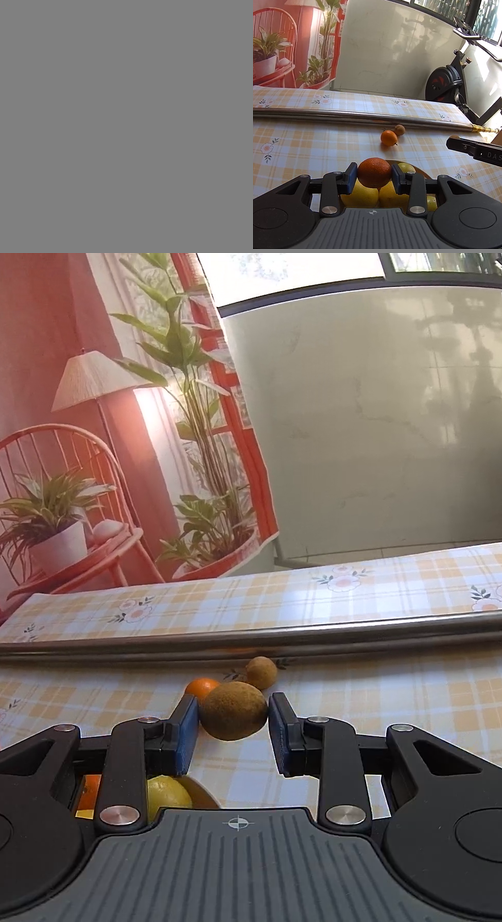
- camera to the printed backdrop at 266,46 distance pls
(in inches) Return JSON.
- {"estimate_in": 18.2}
- Quick check: how far is the printed backdrop at 266,46 from the small mandarin at 389,137, in inches? Return JSON.
- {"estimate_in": 26.1}
- Judging from the image, how far is the spot at pixel 360,53 from the exercise bike at 452,84, in inches? Return JSON.
- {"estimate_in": 33.8}
- depth of the spot at pixel 465,75
(in inches) Return JSON.
- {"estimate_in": 49.2}
- How far is the spot at pixel 465,75 away from the long steel pole at 346,115, in inches? Return JSON.
- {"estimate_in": 54.6}
- Find the depth of the long steel pole at 346,115. (in inches) Return JSON.
- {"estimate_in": 14.3}
- Find the distance between the small mandarin at 389,137 and the camera. (in inches) Return JSON.
- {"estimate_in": 13.2}
- how far is it the spot at pixel 399,126 to the spot at pixel 269,23
(in inches) Return JSON.
- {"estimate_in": 27.3}
